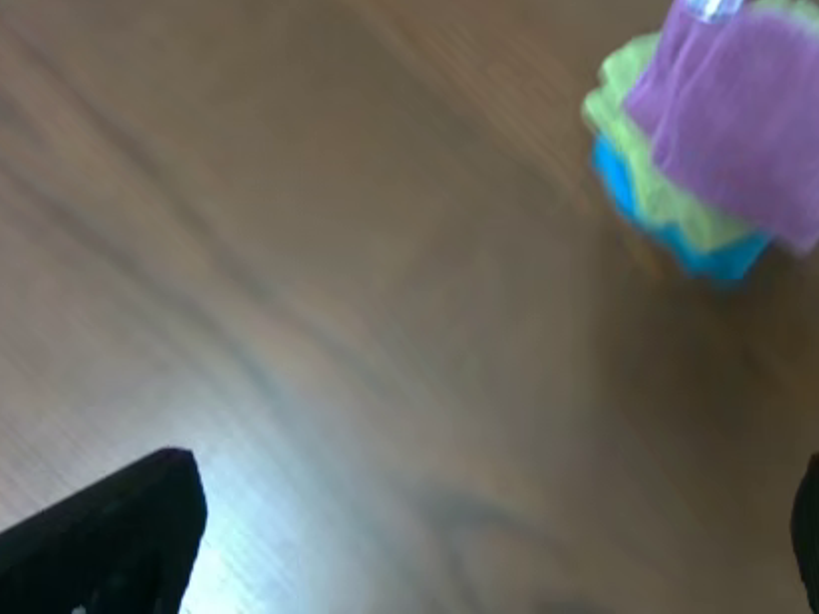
Measured from the fingertips, the purple cloth seen at (774, 102) is 34.9 cm away.
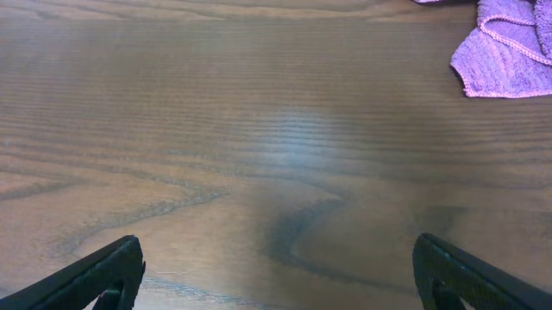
Measured from the fingertips, the purple cloth seen at (501, 63) is 24.9 cm away.
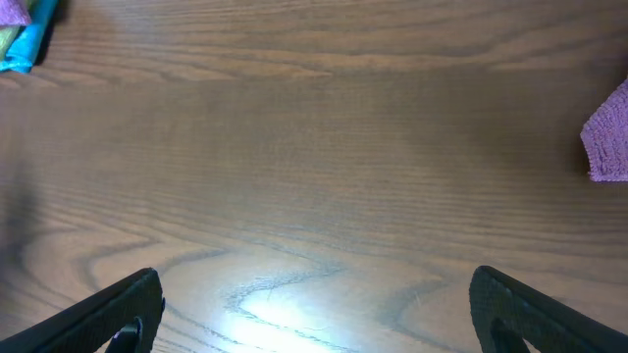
Measured from the fingertips, the purple cloth seen at (604, 131) is 26.0 cm away.
